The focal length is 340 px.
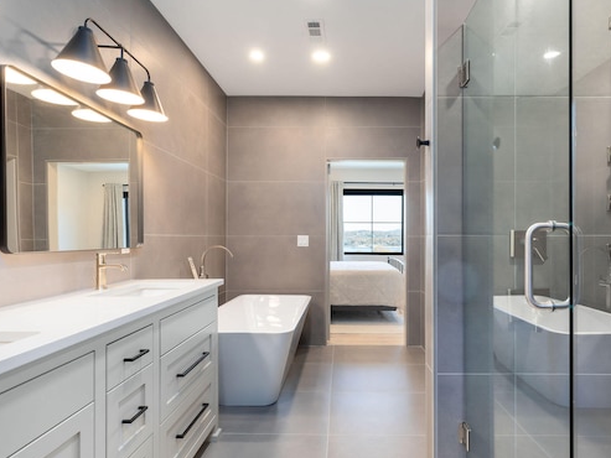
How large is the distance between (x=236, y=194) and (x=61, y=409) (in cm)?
295

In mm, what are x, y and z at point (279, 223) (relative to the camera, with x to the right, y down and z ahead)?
(-262, -59, 3716)

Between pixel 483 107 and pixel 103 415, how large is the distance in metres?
1.70

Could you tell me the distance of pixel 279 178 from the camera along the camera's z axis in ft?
12.2

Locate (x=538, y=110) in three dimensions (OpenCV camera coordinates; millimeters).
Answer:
(773, -392, 1057)

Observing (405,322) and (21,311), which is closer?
(21,311)

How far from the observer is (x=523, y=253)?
1092 millimetres

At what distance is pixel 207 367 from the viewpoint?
1897 mm

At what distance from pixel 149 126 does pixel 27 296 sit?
1.25m

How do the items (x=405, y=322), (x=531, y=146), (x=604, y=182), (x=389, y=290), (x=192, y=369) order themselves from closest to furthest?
(x=604, y=182), (x=531, y=146), (x=192, y=369), (x=405, y=322), (x=389, y=290)

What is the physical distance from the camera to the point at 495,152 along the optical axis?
4.11 feet

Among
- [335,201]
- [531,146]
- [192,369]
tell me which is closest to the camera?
[531,146]

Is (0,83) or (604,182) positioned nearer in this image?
(604,182)

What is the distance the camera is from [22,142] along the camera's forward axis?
56.3 inches

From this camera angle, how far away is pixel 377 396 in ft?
8.07

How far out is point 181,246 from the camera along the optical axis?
107 inches

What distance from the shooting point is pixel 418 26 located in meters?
2.38

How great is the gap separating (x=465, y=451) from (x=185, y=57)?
3.11 m

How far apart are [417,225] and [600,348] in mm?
2662

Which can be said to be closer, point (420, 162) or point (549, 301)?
point (549, 301)

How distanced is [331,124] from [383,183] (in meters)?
4.00

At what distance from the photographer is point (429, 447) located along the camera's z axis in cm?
150

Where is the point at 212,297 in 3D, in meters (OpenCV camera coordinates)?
(-0.51, 0.39, 1.97)
